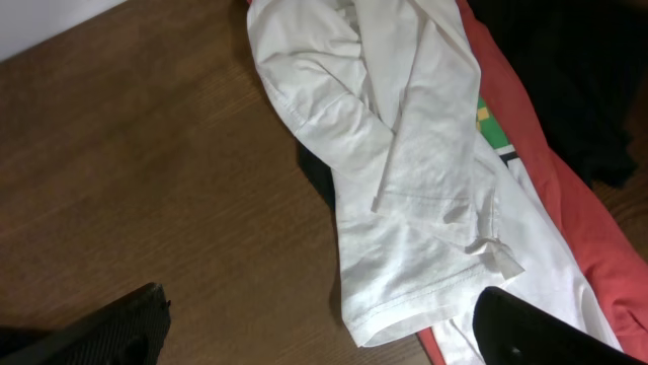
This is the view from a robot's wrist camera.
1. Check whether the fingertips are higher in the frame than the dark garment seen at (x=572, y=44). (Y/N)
N.
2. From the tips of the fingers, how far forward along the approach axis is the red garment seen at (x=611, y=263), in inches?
5.6 inches.
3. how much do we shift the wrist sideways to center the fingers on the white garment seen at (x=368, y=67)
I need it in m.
Right by 0.037 metres.
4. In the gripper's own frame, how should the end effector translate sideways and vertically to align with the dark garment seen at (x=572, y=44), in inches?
Right by 9.1 inches, up by 2.4 inches.
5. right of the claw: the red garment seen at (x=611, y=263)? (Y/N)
Y.
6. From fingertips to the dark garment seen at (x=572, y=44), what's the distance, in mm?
352 millimetres.
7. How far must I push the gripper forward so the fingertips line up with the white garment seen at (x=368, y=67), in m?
0.212 metres.
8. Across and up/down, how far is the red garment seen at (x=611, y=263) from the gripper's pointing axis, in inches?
Right by 9.2 inches, down by 3.9 inches.
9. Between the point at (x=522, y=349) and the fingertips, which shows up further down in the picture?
The point at (x=522, y=349).
